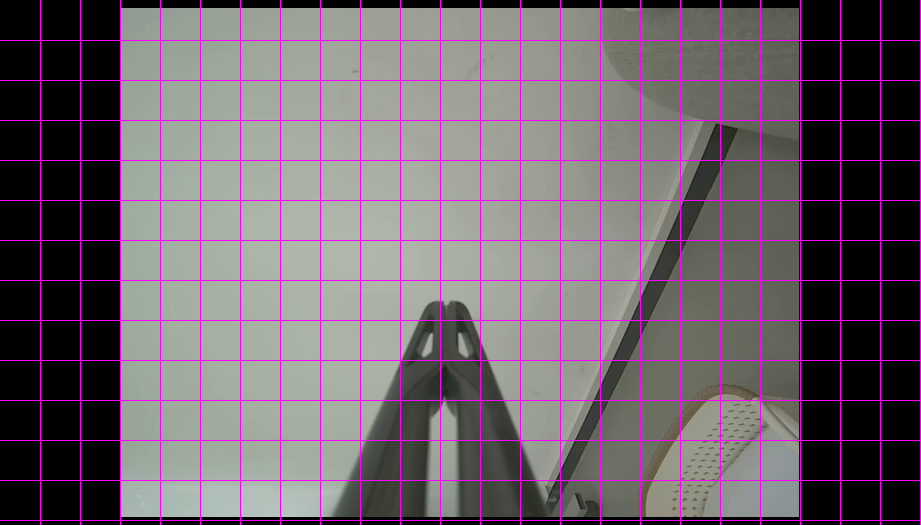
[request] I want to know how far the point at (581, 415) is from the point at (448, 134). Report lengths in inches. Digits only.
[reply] 27.4
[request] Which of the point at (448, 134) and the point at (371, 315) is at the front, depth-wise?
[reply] point at (448, 134)
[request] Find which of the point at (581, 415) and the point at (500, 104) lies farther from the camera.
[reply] point at (581, 415)
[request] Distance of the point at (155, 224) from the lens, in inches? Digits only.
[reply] 21.6
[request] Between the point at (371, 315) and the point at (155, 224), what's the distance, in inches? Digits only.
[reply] 15.0
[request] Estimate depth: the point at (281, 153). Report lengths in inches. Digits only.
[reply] 21.2
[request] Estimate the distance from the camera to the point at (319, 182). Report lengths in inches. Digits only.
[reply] 22.1
